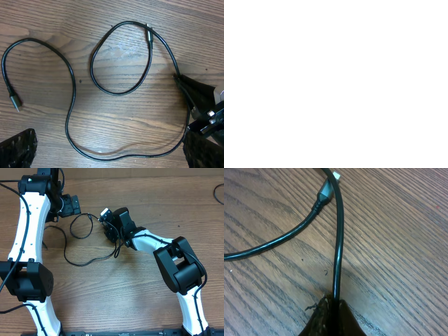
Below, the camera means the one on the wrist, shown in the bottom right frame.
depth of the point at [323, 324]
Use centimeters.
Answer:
6.2 cm.
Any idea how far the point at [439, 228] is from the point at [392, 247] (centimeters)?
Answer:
4.7 cm.
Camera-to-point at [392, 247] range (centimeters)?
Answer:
12.0 cm.
